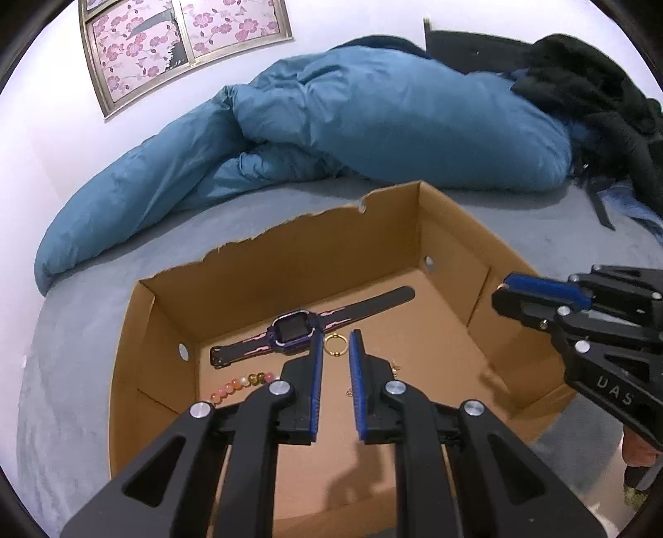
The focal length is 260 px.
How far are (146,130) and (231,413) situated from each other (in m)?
1.903

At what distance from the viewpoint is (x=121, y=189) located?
0.388 m

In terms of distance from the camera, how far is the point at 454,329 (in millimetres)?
234

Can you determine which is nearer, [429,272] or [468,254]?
[468,254]

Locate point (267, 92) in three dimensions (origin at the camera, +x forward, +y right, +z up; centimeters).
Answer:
(35.6, -11.4, 33.4)

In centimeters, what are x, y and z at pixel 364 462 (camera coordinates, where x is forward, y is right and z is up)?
(16.4, 2.6, -14.6)

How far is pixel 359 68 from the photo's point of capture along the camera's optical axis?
299mm

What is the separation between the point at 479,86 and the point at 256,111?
377 millimetres

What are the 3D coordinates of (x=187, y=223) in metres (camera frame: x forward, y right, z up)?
(0.489, -0.319, 0.122)

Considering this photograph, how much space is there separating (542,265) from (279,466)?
394 millimetres

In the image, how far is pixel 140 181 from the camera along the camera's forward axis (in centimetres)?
39.7

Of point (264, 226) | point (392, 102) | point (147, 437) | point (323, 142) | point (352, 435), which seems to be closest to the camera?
point (147, 437)

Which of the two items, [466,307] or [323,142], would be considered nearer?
[466,307]

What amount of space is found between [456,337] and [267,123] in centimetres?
43.8

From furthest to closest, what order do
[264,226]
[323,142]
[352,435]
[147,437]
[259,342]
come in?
1. [264,226]
2. [323,142]
3. [259,342]
4. [352,435]
5. [147,437]

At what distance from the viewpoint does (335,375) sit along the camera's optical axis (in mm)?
223

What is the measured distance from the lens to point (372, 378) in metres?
0.084

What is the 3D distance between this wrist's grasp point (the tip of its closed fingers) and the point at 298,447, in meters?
0.120

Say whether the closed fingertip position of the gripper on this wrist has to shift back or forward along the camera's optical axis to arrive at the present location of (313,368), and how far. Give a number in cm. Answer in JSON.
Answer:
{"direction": "back", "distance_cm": 4.0}

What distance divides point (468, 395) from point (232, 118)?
61.8cm

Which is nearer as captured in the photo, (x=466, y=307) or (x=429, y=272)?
(x=466, y=307)

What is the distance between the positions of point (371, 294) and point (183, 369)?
22.0cm

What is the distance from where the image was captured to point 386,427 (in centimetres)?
6.4

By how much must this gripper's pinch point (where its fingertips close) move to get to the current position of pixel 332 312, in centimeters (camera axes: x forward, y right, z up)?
(13.4, 0.1, 0.0)

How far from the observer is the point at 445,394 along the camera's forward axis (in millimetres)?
192

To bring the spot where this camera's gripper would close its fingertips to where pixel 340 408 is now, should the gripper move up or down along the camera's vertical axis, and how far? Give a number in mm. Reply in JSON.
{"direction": "down", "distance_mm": 77}

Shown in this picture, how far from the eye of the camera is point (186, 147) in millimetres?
419
